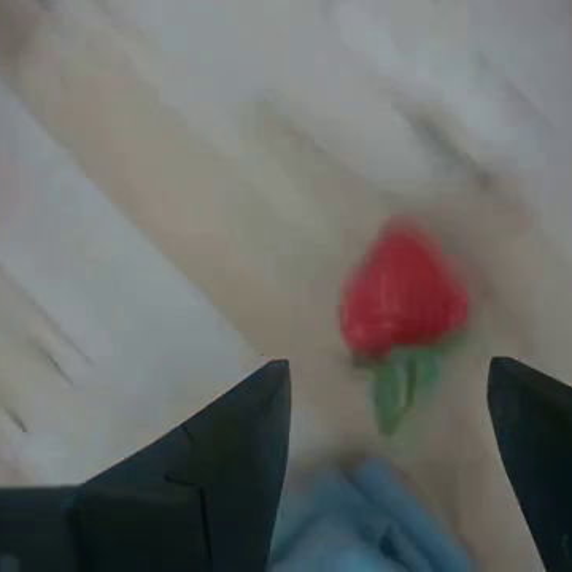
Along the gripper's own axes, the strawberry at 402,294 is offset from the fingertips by 0.4 centimetres right, 1.1 centimetres up and 2.0 centimetres forward.
